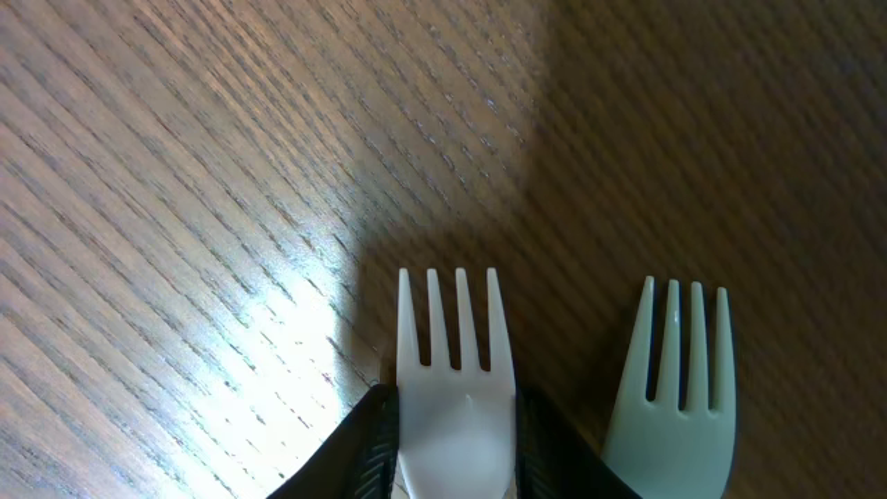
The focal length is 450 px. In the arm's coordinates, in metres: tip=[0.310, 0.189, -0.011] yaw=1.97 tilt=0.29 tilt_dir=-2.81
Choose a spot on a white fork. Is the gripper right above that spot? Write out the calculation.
White fork: at (458, 402)
Spot straight below the gripper: (442, 409)
Error right in the picture ≈ 0.003 m
Error up in the picture ≈ 0.002 m
Picture right, in the arm's axes = (cos(yaw), sin(yaw)) = (cos(1.97), sin(1.97)) = (-0.389, 0.921)
Picture up, in the arm's axes = (-sin(yaw), cos(yaw)) = (-0.921, -0.389)
Move = error right * picture right + error up * picture up = 0.003 * (-0.389, 0.921) + 0.002 * (-0.921, -0.389) = (-0.003, 0.002) m
Goal = tip + move = (0.310, 0.189) + (-0.003, 0.002) = (0.307, 0.191) m
Distance to move = sqrt((-0.003)^2 + 0.002^2) = 0.004 m
Lined up (within 0.02 m)? 0.004 < 0.02, so yes
